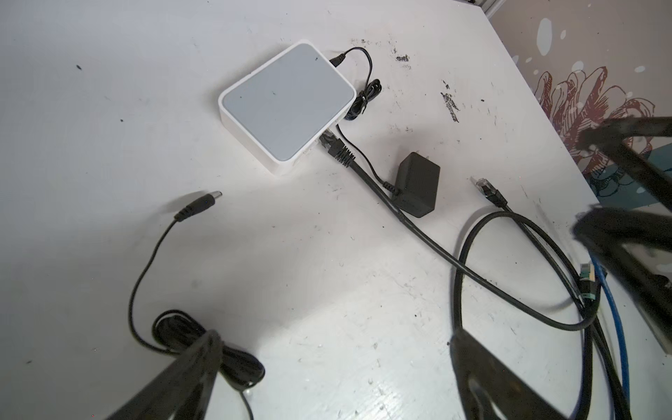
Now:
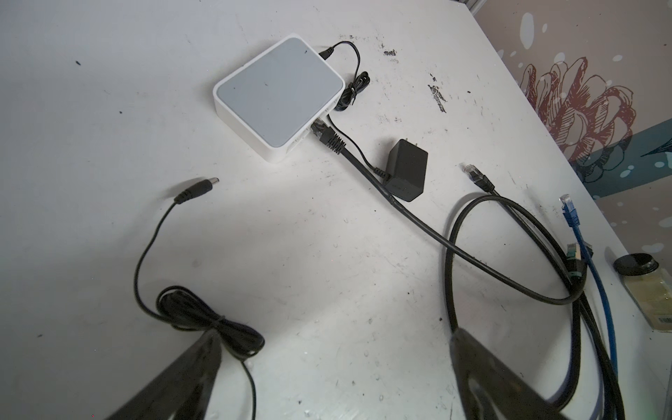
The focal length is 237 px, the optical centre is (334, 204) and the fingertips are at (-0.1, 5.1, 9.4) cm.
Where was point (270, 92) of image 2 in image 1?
[277, 102]
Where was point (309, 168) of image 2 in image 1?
[316, 181]
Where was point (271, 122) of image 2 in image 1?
[278, 134]
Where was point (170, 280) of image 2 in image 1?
[168, 302]
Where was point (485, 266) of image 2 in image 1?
[494, 287]
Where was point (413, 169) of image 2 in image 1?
[425, 184]
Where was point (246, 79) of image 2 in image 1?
[254, 88]
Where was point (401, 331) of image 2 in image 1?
[407, 357]
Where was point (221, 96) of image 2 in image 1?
[226, 106]
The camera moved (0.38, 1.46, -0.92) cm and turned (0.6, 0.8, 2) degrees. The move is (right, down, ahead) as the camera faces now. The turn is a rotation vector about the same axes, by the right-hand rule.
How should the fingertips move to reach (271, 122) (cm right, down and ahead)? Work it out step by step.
In image 1: (278, 134)
Lens distortion: small, but non-square pixels can throw off triangulation
Depth ~ 19.0 cm
Right of the camera ~ -5.0 cm
Down from the camera ~ -6.1 cm
Offset = (right, down, depth) - fingertips = (-5.0, -6.1, 19.0) - (-0.1, 5.1, 9.4) = (-4.9, -11.2, 9.6) cm
Between the fingers? no
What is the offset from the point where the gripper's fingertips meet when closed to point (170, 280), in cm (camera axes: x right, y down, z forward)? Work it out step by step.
In image 1: (168, 302)
Lens distortion: small
Corrected for the turn = (168, 302) rotated by (-0.6, -0.8, -2) degrees = (166, 312)
Parallax in y = 312 - 280 = 32 px
Pixels from centre = 312 - 204 = 108 px
Depth = (focal length * move down - pixels from centre * move ahead) / parallax = (237 * 1.46 - 108 * (-0.92)) / 32 = (346.02 - (-99.36)) / 32 = 445.38 / 32 = 13.9 cm
Right of the camera ~ -9.6 cm
Down from the camera ~ 4.2 cm
Offset = (right, down, depth) - fingertips = (-9.6, 4.2, 13.9) - (-0.1, 5.1, 9.4) = (-9.5, -0.9, 4.5) cm
Between the fingers? no
